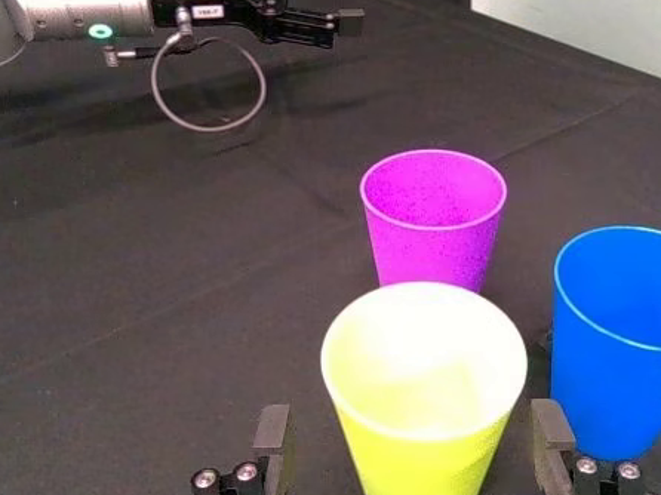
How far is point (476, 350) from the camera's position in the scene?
20.2 centimetres

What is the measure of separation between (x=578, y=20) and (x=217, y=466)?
2.847ft

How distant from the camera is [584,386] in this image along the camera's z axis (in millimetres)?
207

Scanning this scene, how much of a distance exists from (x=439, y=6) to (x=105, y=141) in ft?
1.422

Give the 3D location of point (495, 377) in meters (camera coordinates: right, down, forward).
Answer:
(0.056, 0.044, 0.195)

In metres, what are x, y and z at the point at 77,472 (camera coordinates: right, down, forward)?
(-0.106, 0.094, 0.252)

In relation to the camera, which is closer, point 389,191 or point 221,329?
point 389,191

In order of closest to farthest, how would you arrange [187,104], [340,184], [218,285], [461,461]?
[461,461] < [218,285] < [340,184] < [187,104]

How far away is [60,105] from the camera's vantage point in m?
0.542

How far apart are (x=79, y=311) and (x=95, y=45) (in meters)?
0.437

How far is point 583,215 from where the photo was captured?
0.362 meters

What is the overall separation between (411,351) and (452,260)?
0.051m

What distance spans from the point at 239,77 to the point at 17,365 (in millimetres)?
350

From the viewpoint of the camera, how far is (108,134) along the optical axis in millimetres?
492

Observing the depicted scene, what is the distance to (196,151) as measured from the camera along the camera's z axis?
46.0 cm

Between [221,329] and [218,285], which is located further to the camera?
[218,285]

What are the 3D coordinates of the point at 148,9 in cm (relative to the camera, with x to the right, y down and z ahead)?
(-12.4, -16.3, 40.6)

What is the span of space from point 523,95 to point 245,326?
33.6cm

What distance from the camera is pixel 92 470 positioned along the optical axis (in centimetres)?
25.2

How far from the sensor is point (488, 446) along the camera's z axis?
6.75 inches

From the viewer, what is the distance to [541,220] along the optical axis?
36.1 centimetres

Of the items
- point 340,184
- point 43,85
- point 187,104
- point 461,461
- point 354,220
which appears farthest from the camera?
point 43,85
